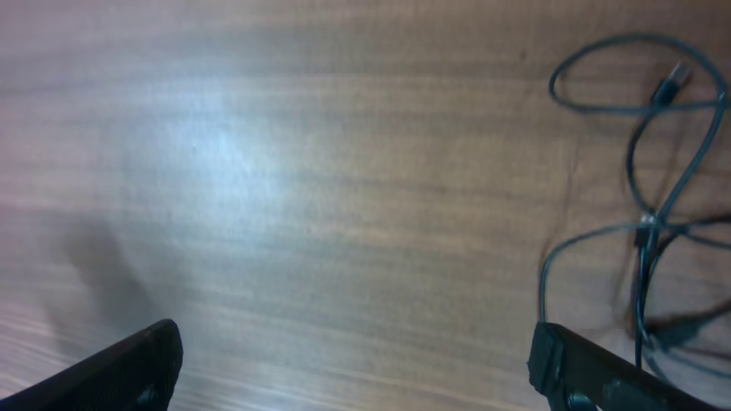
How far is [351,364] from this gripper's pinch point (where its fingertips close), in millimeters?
263

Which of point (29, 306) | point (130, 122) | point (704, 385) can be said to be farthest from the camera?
point (29, 306)

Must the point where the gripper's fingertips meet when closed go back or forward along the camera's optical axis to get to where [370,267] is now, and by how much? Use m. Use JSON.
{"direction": "forward", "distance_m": 0.238}

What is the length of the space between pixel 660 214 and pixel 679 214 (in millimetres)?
12

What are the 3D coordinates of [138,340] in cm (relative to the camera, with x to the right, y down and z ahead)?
(-4.7, 2.9, 7.8)

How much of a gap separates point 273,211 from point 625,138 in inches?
12.00

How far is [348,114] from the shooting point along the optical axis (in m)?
0.343

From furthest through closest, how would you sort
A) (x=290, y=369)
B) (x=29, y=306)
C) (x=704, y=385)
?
(x=29, y=306), (x=290, y=369), (x=704, y=385)

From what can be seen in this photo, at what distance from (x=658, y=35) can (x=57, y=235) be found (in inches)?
24.59

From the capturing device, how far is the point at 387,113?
13.15 inches

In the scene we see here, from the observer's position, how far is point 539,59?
11.91 inches

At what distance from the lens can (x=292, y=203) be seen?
1.162 feet

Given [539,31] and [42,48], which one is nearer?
[539,31]

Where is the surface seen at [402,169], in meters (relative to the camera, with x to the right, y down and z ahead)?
(0.036, -0.031, 0.329)

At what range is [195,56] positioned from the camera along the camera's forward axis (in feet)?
1.278

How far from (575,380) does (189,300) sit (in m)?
0.380

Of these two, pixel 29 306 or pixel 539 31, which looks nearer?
pixel 539 31

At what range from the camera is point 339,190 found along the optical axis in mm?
343

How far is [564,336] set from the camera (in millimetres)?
84

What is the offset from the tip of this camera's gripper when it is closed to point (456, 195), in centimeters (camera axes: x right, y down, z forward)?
(8.1, -4.2, 22.1)

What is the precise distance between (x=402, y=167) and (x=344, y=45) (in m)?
0.130

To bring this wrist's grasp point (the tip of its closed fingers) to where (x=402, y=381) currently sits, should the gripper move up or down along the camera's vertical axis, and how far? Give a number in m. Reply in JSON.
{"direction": "down", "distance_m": 0.119}

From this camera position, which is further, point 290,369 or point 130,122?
point 130,122

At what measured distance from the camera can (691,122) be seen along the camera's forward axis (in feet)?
0.897

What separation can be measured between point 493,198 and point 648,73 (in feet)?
0.486

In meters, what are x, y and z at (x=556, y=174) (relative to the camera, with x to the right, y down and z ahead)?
(0.157, -0.025, 0.296)

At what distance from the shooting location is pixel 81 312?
1.365ft
